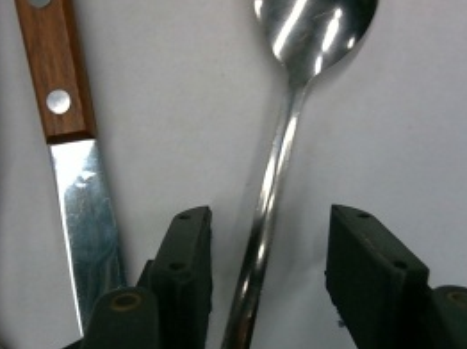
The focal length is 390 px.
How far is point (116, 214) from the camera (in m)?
0.111
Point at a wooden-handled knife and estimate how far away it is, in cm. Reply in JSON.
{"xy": [66, 81], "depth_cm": 10.0}
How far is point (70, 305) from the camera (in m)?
0.111
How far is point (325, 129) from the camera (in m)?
0.116
